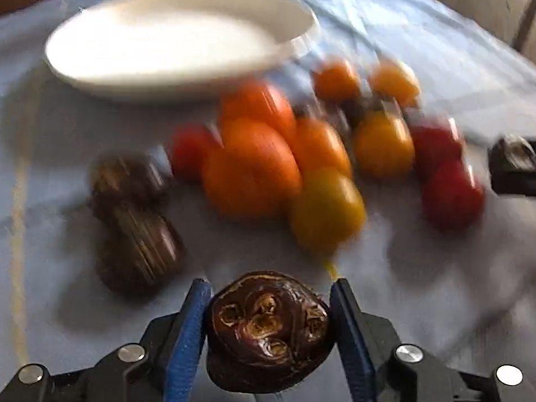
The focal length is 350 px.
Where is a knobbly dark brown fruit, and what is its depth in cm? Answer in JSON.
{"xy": [268, 333], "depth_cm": 9.7}
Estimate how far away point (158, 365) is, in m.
0.072
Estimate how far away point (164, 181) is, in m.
0.180
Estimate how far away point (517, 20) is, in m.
1.033
